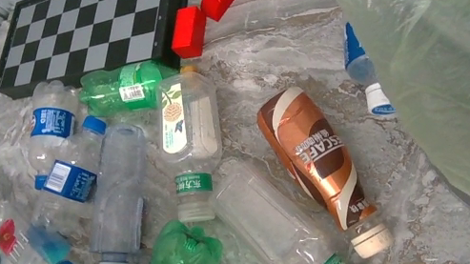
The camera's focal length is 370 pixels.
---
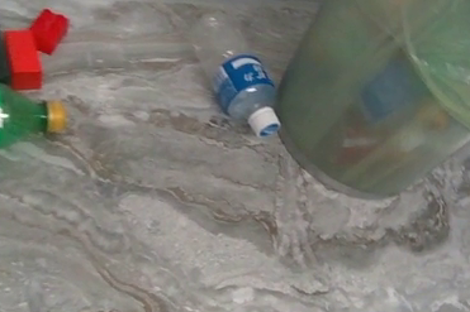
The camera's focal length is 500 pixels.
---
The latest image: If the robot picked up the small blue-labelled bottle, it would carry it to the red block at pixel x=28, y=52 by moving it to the left in the frame.
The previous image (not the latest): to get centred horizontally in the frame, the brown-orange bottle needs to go left.
